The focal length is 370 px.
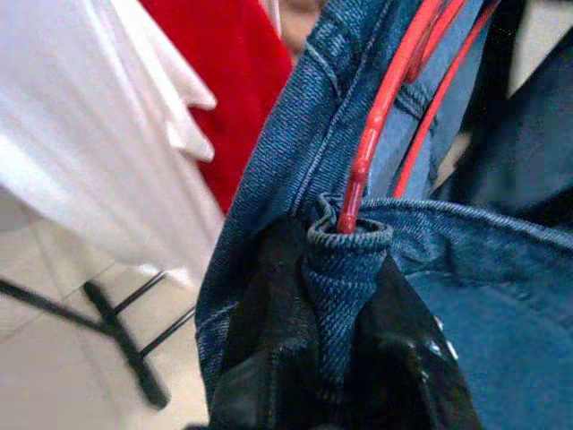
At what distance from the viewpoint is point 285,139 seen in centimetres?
8.3

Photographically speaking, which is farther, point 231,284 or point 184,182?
point 184,182

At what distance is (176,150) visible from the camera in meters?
0.456

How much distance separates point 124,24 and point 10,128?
264mm

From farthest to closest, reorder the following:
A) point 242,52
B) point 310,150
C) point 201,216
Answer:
1. point 201,216
2. point 242,52
3. point 310,150

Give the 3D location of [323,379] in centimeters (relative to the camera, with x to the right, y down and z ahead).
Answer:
(0.6, 2.7, 6.0)

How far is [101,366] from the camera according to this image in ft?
2.727

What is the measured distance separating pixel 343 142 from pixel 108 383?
927 mm

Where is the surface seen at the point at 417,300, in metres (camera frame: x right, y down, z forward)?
(0.022, 0.014, 0.062)

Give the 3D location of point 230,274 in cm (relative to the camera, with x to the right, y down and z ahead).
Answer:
(-1.5, 1.5, 9.3)

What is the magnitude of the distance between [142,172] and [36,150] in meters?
0.152

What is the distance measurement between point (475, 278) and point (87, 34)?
1.269 feet

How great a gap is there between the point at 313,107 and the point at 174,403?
2.817 ft

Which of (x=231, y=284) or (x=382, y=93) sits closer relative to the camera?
(x=382, y=93)

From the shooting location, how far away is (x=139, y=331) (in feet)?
2.815

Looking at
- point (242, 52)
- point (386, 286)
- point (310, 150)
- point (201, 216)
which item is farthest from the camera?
point (201, 216)

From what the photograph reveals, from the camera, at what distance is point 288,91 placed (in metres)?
0.082

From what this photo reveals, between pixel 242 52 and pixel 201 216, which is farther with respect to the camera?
pixel 201 216

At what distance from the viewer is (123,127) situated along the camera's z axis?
0.438m

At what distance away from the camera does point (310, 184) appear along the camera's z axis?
0.090 m

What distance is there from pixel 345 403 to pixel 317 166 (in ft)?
0.173

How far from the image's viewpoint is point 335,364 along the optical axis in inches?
2.37

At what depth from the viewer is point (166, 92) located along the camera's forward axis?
15.55 inches
